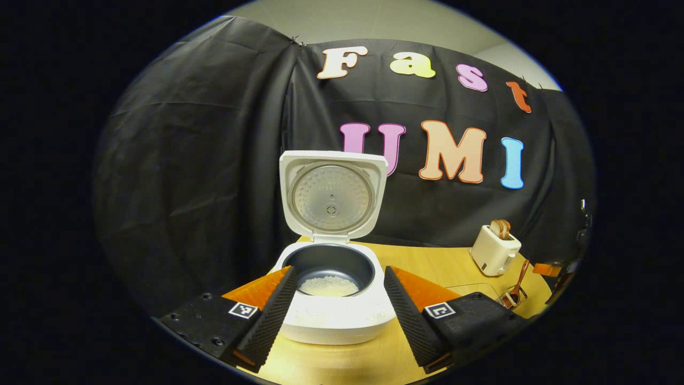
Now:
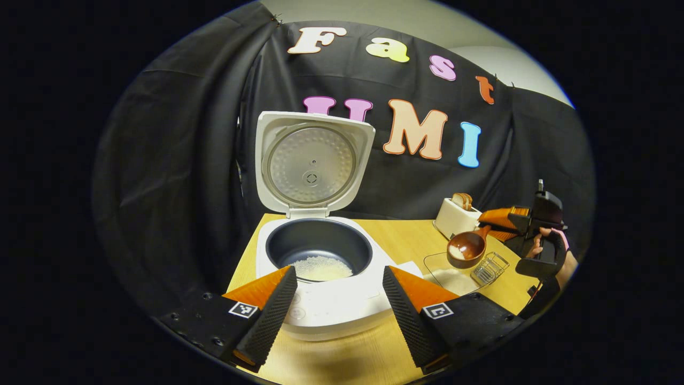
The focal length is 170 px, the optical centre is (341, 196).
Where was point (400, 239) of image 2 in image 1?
[428, 267]
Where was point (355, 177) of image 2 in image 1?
[372, 208]
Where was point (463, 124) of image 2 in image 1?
[503, 140]
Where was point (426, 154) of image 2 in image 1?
[465, 178]
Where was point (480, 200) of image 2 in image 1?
[523, 226]
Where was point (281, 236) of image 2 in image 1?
[299, 257]
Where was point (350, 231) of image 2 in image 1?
[359, 256]
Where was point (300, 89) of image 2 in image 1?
[335, 115]
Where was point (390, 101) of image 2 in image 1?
[423, 123]
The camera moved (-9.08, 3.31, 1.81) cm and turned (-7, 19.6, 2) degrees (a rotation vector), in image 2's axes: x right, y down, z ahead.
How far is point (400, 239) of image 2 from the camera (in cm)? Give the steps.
Match in image 1: (428, 267)
Lens distortion: too large to triangulate
Depth by eye ≈ 58.5 cm
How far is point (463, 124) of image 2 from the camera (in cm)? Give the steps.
Match in image 1: (503, 140)
Lens distortion: too large to triangulate
Depth by eye ≈ 64.2 cm
